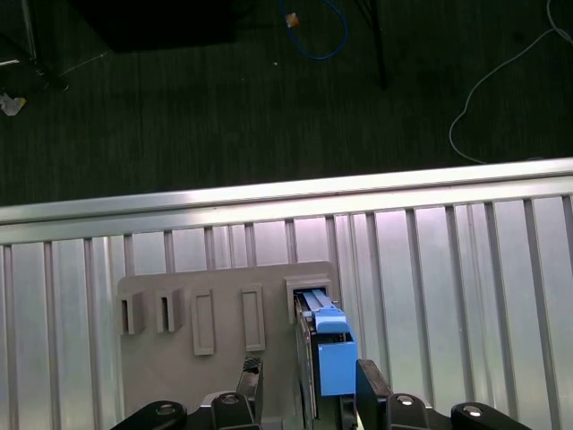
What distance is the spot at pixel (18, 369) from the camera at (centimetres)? 33.4
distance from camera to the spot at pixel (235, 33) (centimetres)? 121.5
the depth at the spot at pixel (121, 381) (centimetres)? 33.5
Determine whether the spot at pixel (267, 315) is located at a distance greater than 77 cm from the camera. nope
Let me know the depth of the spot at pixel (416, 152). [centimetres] 119.5
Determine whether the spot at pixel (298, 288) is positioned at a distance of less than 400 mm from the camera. yep
